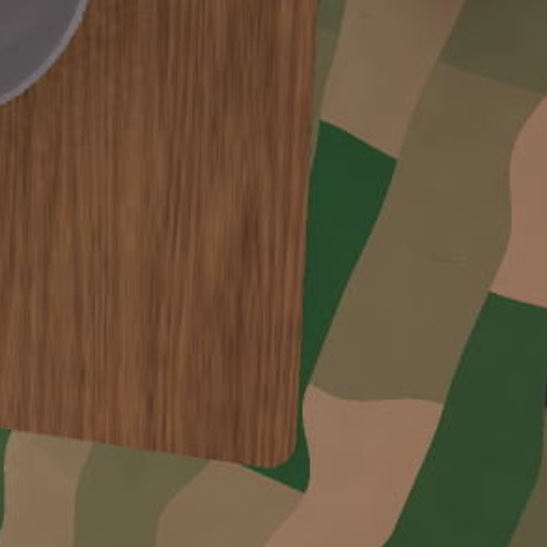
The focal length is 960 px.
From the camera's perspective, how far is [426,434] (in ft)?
1.350

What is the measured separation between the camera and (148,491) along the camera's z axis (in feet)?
1.473

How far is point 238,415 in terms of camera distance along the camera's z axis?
430 millimetres

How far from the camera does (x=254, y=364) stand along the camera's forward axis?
0.424 metres

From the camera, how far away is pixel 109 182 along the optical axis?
425 mm

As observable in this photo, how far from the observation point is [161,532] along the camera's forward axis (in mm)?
451

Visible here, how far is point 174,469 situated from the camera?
0.444 m

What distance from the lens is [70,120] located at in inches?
16.68

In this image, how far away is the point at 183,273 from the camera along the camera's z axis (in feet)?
1.391
